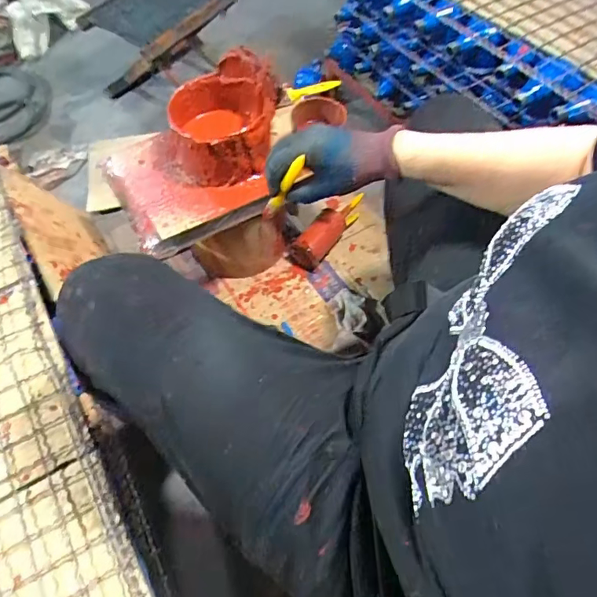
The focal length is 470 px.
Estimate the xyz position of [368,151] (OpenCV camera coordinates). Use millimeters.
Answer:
(75, -157, 507)

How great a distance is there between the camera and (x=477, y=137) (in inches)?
18.98

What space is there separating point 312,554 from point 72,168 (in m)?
1.163

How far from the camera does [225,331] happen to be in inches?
17.57

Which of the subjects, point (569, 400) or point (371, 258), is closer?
point (569, 400)

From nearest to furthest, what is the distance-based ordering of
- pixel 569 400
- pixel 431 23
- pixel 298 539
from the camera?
pixel 569 400, pixel 298 539, pixel 431 23

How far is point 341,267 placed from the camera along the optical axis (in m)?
1.007

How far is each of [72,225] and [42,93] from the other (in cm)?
54.2

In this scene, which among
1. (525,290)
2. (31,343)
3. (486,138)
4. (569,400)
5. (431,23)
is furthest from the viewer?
(431,23)

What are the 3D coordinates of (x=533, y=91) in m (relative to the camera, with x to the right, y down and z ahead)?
(0.365, -0.321, 0.732)

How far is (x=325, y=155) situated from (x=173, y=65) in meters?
1.152

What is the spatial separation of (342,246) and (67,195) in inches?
28.70

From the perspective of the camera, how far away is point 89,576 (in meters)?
0.469

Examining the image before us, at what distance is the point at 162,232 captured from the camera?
0.773m

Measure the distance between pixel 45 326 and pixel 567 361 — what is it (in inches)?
24.03

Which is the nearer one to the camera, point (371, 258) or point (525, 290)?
point (525, 290)

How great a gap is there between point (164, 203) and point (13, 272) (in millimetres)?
256

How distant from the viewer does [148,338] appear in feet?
1.347

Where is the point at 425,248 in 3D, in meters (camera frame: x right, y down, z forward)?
(0.152, -0.060, 0.568)

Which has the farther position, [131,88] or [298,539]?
[131,88]

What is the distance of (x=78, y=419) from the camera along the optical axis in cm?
55.8

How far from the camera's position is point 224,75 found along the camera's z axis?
2.687 ft

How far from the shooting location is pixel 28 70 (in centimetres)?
137.1
